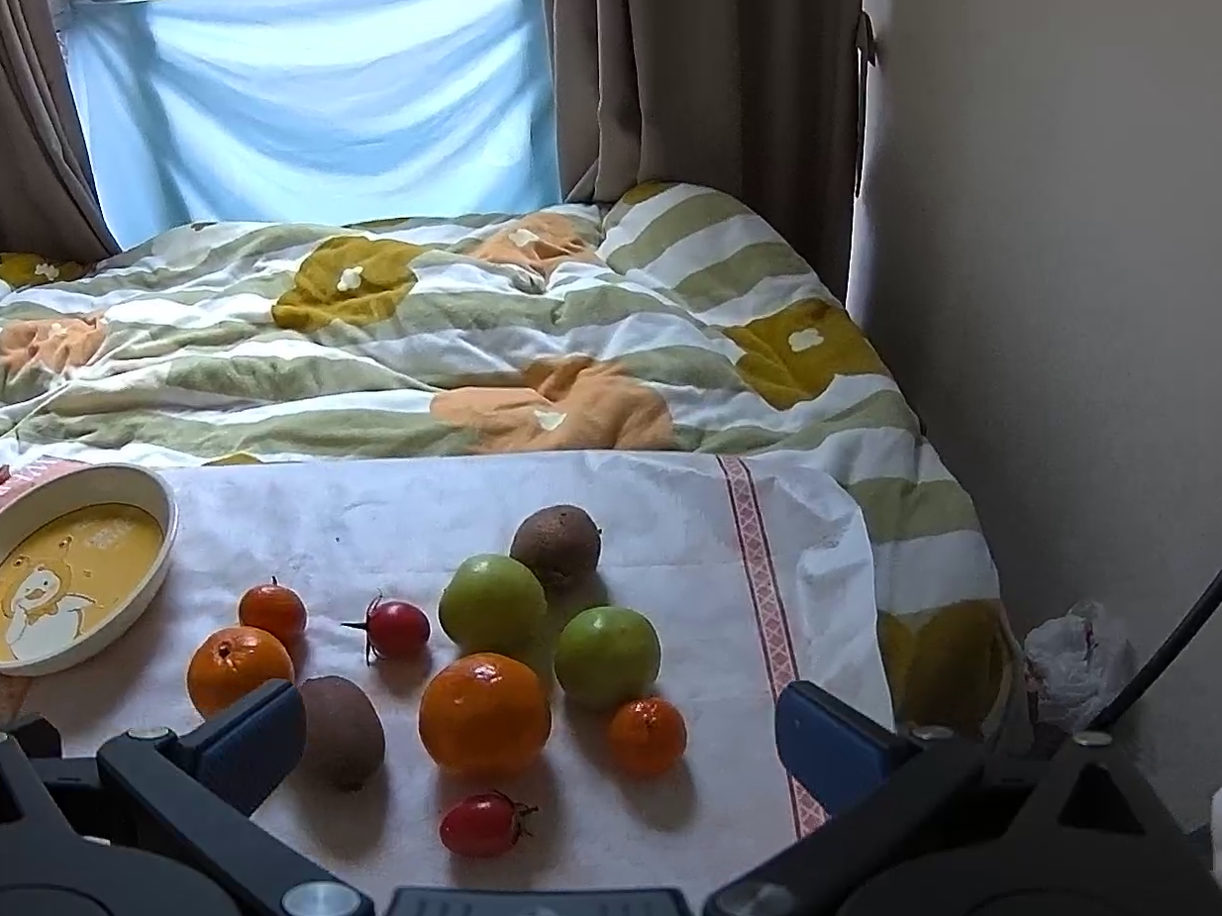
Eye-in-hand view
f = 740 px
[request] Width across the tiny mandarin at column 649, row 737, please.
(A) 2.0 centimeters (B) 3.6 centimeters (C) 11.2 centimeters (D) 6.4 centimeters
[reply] (B)
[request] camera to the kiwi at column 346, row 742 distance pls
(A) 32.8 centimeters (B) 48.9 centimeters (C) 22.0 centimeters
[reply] (A)
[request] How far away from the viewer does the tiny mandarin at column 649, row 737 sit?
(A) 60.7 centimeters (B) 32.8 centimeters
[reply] (B)
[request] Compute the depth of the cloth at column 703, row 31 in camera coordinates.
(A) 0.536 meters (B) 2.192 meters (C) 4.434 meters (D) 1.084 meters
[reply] (D)
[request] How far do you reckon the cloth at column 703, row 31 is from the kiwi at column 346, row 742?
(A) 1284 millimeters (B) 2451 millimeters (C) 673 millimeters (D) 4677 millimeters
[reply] (A)
